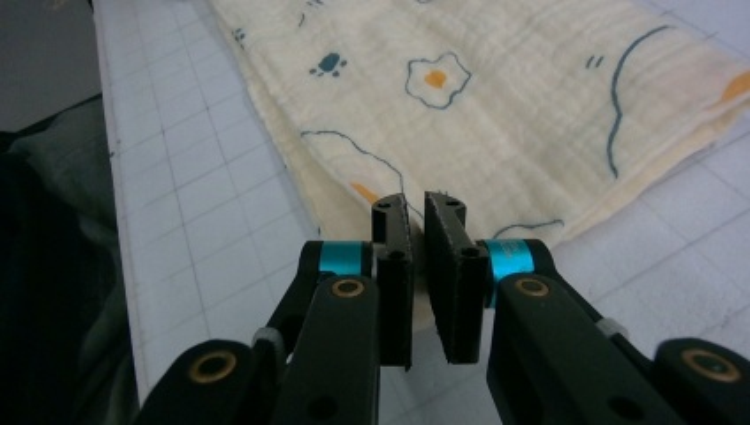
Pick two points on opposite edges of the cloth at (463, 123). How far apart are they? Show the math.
Actual size ≈ 17.0 cm
Opposite edges: (264, 123), (731, 123)
Size in the image = 731 - 264 = 467 px
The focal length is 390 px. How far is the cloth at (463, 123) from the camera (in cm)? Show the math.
Distance from the camera = focal length · actual size / size in the image = 390 · 17.0 / 467 = 14.2 cm
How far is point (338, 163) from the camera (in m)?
0.147
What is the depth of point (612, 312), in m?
0.104
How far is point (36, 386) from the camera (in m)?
0.198
